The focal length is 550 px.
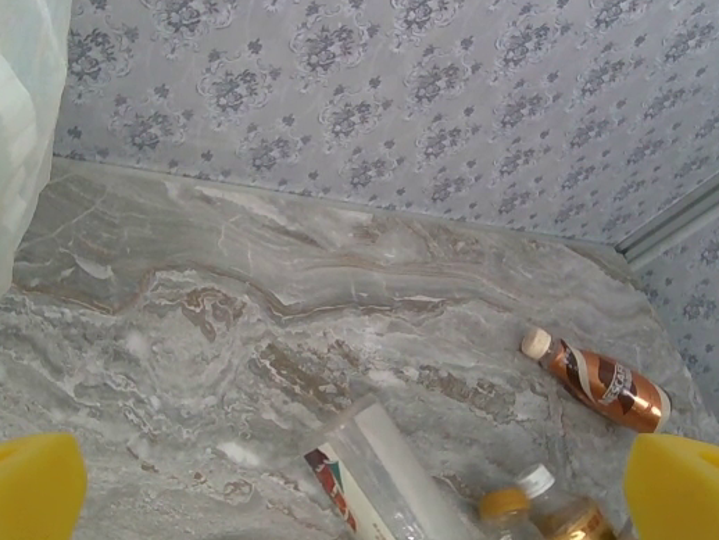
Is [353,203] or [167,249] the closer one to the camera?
[167,249]

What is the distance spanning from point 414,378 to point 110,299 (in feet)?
0.91

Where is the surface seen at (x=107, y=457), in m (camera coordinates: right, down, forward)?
(-0.164, 0.122, 0.350)

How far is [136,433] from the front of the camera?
1.203 feet

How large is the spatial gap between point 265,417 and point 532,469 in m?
0.25

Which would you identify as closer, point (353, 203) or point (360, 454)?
point (360, 454)

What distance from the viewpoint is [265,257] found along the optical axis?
50.7cm

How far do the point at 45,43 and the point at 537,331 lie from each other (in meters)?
0.56

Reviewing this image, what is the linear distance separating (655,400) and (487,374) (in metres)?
0.19

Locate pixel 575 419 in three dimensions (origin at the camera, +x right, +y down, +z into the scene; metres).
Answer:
(0.235, 0.163, 0.599)

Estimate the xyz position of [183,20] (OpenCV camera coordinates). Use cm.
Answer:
(-13.0, -18.5, 39.5)

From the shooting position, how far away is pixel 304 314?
494 millimetres

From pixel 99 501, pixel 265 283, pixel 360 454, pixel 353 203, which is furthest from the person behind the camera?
pixel 353 203

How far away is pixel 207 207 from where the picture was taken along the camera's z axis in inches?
19.87

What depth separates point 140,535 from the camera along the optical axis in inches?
13.23

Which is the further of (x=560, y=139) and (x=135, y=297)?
(x=560, y=139)

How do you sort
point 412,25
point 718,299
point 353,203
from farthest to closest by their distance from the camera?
1. point 718,299
2. point 353,203
3. point 412,25

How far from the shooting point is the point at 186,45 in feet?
1.35

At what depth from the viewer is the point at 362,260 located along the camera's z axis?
570 mm

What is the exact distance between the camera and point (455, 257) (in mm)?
651

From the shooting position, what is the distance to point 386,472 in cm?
40.4

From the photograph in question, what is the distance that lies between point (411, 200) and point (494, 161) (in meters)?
0.11

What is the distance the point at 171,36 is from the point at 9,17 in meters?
0.32
